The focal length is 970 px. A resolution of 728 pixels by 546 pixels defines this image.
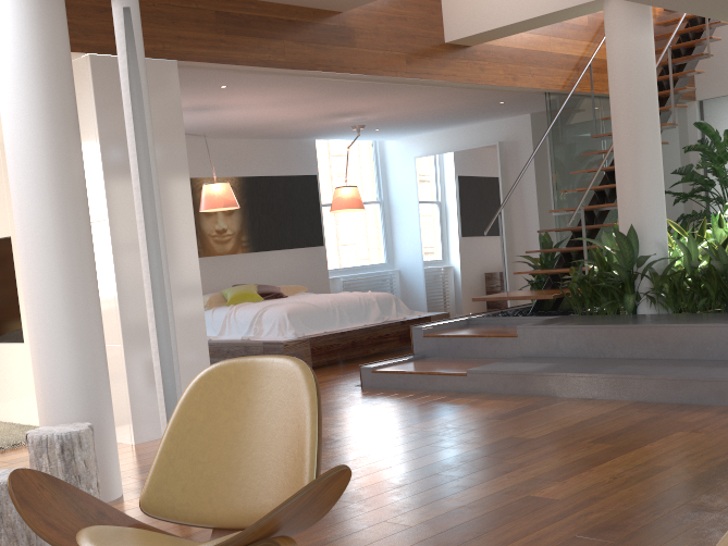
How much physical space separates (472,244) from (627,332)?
5.60 metres

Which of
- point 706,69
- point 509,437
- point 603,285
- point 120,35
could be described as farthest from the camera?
point 706,69

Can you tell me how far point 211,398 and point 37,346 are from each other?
1.68 meters

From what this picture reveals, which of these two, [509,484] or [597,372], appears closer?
[509,484]

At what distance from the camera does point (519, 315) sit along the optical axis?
25.3 ft

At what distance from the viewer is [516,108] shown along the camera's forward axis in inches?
416

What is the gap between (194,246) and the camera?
6.00m

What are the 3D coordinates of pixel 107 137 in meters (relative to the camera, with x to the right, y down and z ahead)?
(-1.48, -0.78, 5.61)

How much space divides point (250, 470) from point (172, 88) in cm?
374

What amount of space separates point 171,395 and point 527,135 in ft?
26.2

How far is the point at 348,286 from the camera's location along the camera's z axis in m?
12.0

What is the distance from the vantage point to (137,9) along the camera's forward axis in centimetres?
387

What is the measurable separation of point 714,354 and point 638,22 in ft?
7.87

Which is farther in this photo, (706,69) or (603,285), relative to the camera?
(706,69)

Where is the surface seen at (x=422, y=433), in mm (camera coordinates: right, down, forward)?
(317, 865, 5164)

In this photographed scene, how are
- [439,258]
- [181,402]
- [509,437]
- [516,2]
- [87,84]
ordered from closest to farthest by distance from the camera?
[181,402] → [509,437] → [87,84] → [516,2] → [439,258]

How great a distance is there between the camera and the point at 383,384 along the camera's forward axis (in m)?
6.92

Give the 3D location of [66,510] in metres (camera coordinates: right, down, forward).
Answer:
(-0.78, 0.63, 2.50)

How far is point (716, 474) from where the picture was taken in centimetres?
380

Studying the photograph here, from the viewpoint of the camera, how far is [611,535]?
10.4 feet

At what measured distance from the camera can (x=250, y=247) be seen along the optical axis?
10.9 meters

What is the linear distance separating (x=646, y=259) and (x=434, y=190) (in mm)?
5683

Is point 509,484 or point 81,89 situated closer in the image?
point 509,484
